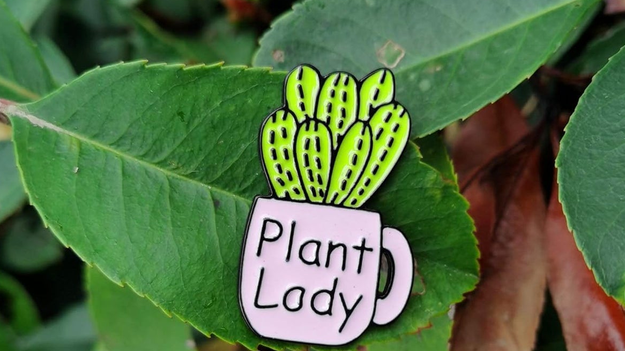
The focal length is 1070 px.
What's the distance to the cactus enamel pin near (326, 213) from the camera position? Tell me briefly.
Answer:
11.8cm.
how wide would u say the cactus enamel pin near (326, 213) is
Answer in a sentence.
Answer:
It's about 1.7cm across.
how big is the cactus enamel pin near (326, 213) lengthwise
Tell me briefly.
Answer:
Estimated 3.0cm.
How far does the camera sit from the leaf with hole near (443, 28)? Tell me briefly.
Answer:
Roughly 12.1cm from the viewpoint.
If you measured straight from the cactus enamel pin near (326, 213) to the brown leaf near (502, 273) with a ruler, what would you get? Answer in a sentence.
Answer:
It comes to 2.5cm.
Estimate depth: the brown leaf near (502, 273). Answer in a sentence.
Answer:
Its depth is about 12.9cm.
